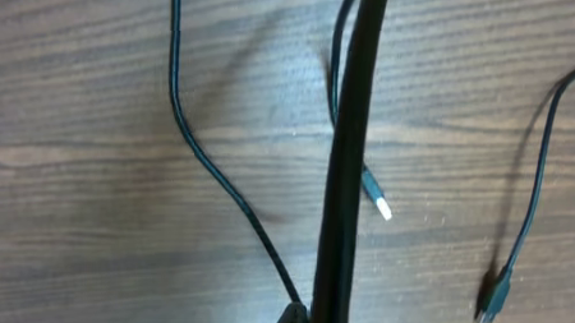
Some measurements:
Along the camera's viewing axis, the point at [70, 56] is 0.237 metres out.
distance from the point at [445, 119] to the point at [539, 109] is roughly 0.068 metres
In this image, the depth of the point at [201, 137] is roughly 0.249 metres.
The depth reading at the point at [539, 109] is 0.266 metres.
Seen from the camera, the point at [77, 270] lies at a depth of 0.254 metres.
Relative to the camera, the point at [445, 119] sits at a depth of 0.262 metres.
